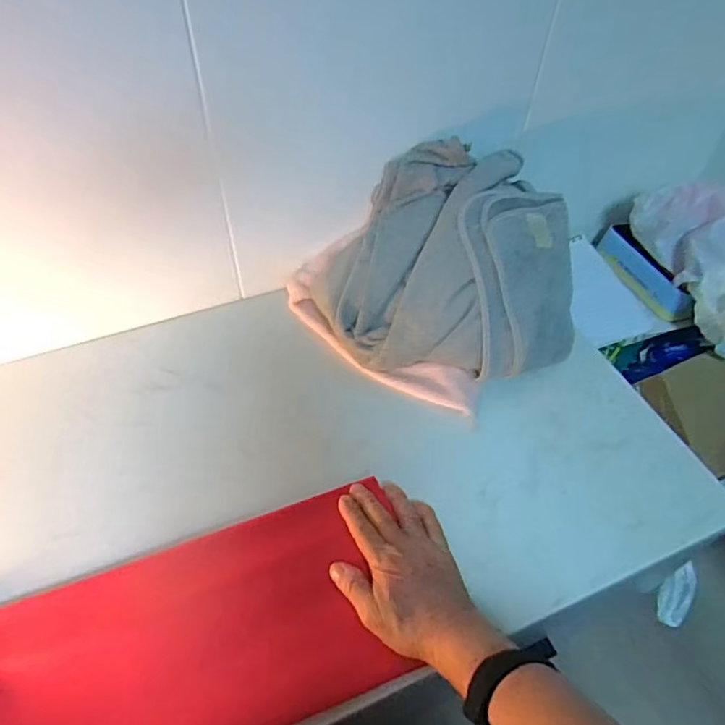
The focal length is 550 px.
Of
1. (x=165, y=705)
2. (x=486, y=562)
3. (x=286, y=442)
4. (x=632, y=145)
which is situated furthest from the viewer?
(x=632, y=145)

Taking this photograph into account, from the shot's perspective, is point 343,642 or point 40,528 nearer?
point 343,642

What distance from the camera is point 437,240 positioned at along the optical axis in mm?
647

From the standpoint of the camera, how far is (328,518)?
538 mm

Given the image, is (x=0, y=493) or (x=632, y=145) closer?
(x=0, y=493)

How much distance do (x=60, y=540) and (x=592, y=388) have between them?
591 mm

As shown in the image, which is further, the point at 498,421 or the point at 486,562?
the point at 498,421

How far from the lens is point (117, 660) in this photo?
1.519 ft

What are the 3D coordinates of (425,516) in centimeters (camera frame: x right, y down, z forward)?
(6.2, 15.2, 54.7)

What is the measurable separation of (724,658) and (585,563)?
635 millimetres

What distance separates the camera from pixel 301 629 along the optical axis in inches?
19.22

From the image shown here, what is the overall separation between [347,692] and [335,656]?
0.029 meters

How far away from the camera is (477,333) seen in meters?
0.623

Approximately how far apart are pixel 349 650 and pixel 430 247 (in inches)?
16.87

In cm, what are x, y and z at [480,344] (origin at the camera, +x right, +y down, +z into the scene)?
(13.4, -2.0, 62.6)

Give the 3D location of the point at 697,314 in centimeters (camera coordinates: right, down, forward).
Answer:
(46.8, -6.7, 77.5)

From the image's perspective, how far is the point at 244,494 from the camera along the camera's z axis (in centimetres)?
56.6

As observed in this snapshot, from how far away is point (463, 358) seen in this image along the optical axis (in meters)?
0.632

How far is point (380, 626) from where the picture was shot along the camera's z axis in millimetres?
460

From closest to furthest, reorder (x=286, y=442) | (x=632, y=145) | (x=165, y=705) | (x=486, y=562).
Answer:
(x=165, y=705)
(x=486, y=562)
(x=286, y=442)
(x=632, y=145)

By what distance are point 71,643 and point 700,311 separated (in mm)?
831

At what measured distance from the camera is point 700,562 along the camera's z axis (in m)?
0.990

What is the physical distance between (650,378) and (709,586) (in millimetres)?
445
